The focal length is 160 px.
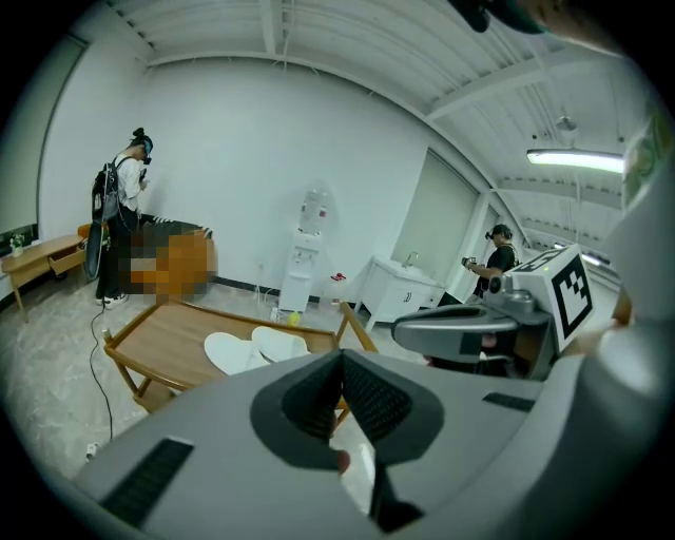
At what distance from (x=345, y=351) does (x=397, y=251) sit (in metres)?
2.235

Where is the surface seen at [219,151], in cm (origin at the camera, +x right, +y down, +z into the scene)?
(-123.4, -126.9, 120.5)

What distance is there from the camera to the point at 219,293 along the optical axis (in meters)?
1.529

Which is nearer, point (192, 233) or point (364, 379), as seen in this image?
point (364, 379)

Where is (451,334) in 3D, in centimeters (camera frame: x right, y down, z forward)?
(8.8, 4.9, 10.1)

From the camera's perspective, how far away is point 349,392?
8.9 cm

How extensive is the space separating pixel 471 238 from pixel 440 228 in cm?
79.9

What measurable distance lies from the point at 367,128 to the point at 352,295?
2.095m

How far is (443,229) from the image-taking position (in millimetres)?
2239

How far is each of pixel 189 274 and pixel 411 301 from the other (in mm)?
2377

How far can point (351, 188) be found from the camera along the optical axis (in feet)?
5.408

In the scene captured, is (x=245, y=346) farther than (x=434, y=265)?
No

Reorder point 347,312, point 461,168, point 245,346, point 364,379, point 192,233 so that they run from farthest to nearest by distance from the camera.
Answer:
point 461,168 → point 192,233 → point 347,312 → point 245,346 → point 364,379

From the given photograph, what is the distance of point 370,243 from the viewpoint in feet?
6.340

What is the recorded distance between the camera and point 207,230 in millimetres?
1436

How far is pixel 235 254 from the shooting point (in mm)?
1640

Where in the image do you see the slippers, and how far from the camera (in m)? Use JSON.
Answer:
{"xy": [253, 347], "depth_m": 0.375}

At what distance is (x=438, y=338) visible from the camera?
4.21 inches
